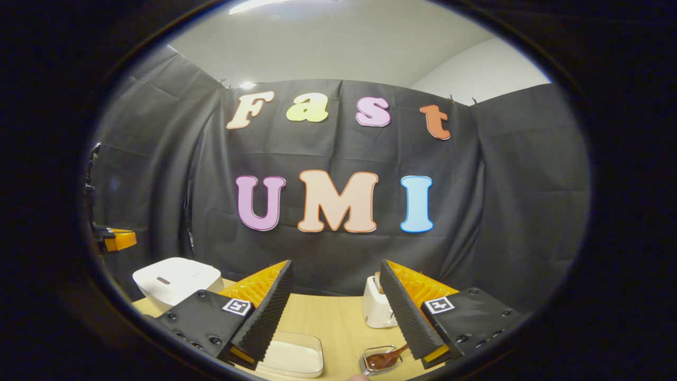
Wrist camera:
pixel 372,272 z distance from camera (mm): 750
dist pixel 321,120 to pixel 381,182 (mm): 495
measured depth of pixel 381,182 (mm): 813
